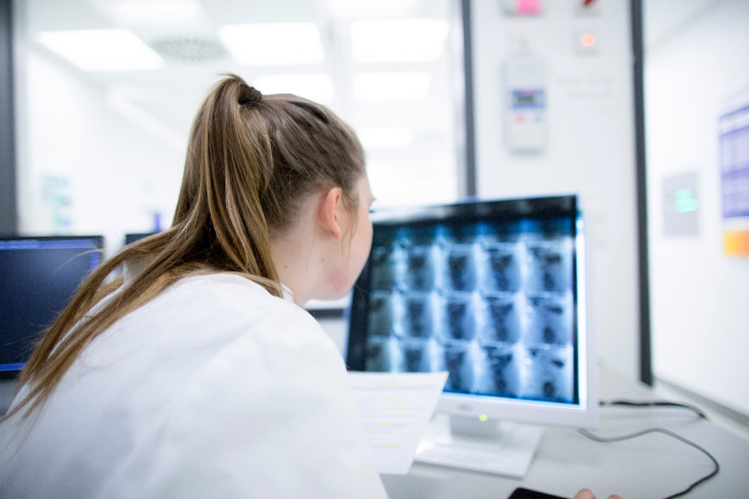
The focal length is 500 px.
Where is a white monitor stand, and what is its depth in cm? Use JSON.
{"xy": [479, 445], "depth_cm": 86.3}
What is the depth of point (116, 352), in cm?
51.1
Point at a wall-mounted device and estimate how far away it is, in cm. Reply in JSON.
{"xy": [526, 104], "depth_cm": 141.1}
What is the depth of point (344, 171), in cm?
77.2
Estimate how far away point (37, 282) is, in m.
0.89
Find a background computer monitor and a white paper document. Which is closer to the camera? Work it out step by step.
Background computer monitor: pixel (481, 308), depth ≈ 87.6 cm
White paper document: pixel (396, 413), depth ≈ 79.2 cm
Comparison: 79.2 < 87.6
Closer to the camera: white paper document
